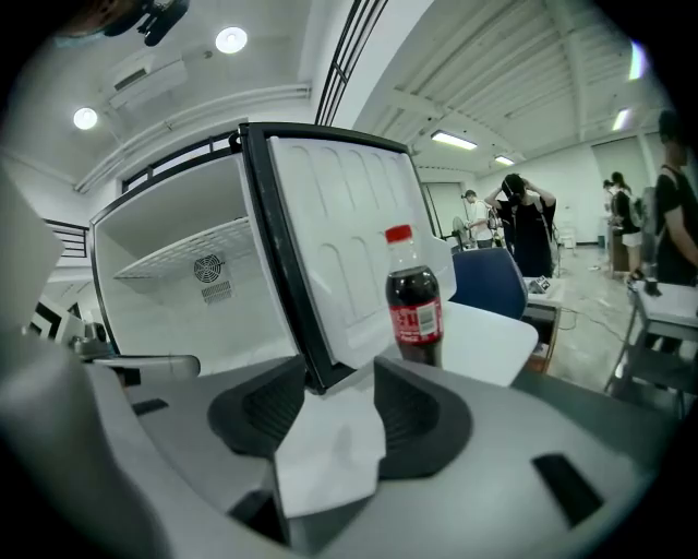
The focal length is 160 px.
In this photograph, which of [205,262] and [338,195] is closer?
[338,195]

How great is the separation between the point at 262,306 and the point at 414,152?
3.870m

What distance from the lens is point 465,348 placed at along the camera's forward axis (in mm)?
260

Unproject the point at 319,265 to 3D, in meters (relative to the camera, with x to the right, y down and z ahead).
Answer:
(-0.035, -0.021, 0.247)

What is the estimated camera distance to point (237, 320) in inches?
16.49

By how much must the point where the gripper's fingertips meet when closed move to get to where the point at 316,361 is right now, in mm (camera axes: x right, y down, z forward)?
(-31, 73, 129)

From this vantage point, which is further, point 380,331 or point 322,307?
point 380,331

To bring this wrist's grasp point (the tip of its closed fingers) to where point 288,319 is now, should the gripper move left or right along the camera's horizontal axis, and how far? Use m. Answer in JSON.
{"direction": "left", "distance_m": 0.069}

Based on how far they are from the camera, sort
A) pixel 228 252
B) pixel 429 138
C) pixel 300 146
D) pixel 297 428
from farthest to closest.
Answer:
pixel 429 138
pixel 228 252
pixel 300 146
pixel 297 428

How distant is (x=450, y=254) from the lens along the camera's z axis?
35.3 centimetres

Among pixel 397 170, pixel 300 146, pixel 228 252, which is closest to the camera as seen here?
pixel 300 146

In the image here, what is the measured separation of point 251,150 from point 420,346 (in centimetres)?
35.0

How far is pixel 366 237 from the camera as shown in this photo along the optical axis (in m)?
0.299

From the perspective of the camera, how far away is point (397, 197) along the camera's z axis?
348 mm

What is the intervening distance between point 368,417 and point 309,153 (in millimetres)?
435

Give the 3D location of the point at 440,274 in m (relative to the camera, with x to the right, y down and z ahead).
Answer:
(0.227, -0.011, 0.348)

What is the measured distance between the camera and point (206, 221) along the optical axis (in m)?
0.334

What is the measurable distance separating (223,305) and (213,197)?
0.286m

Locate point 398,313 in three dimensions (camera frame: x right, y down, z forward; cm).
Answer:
(6.3, 3.8, 17.6)

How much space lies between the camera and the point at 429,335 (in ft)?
0.541

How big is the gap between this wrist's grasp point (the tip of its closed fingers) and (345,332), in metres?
0.108

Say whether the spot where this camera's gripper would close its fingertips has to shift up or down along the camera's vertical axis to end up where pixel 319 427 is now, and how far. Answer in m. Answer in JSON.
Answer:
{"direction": "down", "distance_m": 0.172}

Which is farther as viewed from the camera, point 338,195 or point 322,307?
point 338,195

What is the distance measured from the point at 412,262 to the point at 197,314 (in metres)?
0.550

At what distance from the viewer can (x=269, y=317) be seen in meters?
0.445

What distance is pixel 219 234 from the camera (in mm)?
283

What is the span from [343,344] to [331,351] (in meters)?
0.032
